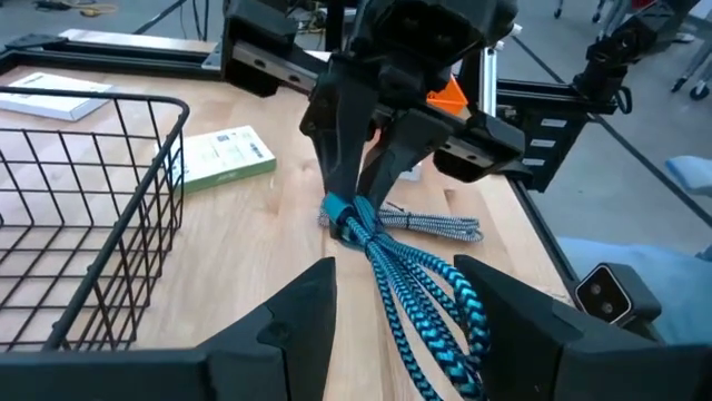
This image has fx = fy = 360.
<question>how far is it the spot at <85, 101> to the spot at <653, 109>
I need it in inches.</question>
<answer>Just about 137.5 inches.</answer>
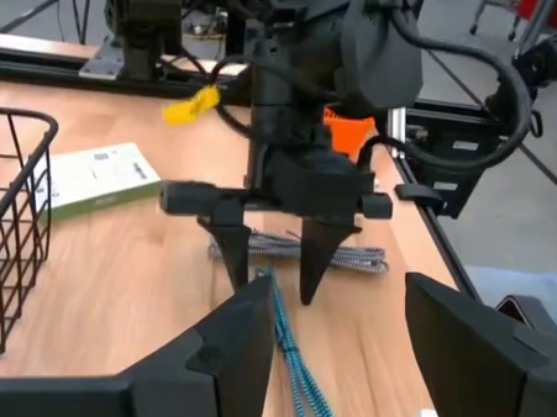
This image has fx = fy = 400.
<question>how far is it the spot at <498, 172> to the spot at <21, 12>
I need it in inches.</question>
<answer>Just about 140.8 inches.</answer>
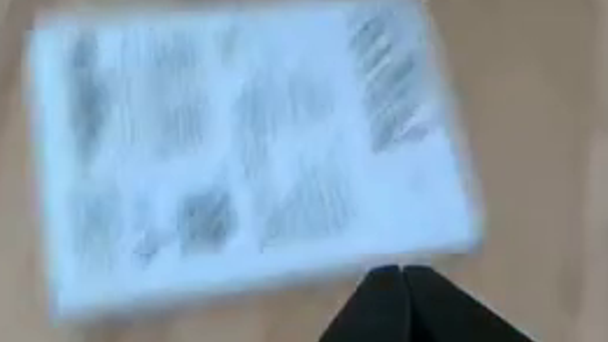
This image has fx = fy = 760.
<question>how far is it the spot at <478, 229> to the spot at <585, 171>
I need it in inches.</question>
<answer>Just about 1.7 inches.</answer>
